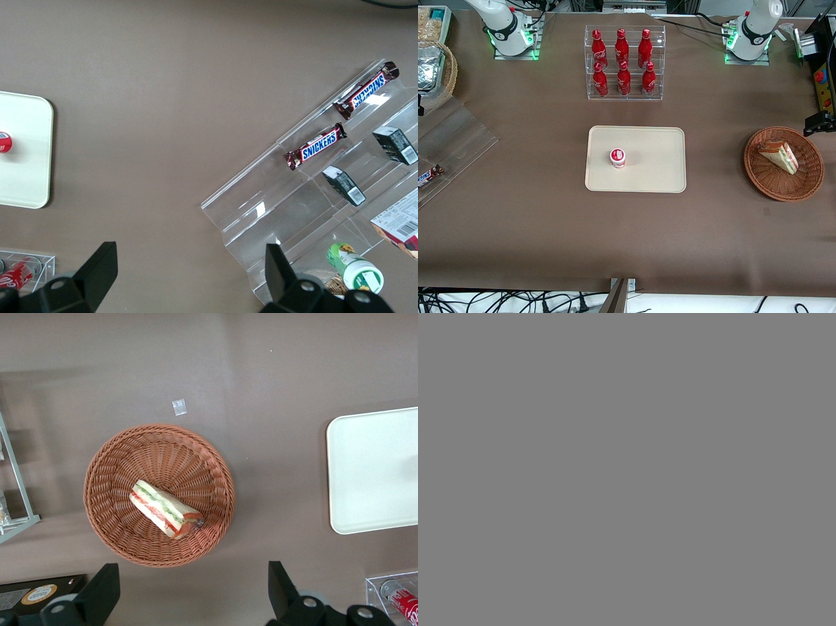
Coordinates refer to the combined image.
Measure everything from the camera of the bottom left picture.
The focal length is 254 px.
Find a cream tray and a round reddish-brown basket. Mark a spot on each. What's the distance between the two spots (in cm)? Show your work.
Cream tray: pixel (372, 470), depth ≈ 55.5 cm
Round reddish-brown basket: pixel (105, 529), depth ≈ 51.7 cm
Offset in the image plane ≈ 58.5 cm
Depth offset = 55.5 − 51.7 = 3.8 cm
Total distance = √(offset in the image plane² + depth offset²) = √(58.5² + 3.8²) = 58.6 cm
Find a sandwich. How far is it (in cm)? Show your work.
Location: (166, 509)
Opposite edges: (155, 524), (173, 496)
Size in the image = √((173 − 155)² + (524 − 496)²) = 33 px
Real size ≈ 6.4 cm
Depth = focal length × real size ÷ size in the image = 254 × 6.4 ÷ 33 = 49.3 cm
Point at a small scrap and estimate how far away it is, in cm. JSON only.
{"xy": [179, 407], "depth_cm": 52.3}
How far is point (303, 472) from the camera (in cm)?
55.4
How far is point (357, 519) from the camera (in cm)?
57.6
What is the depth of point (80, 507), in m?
0.556
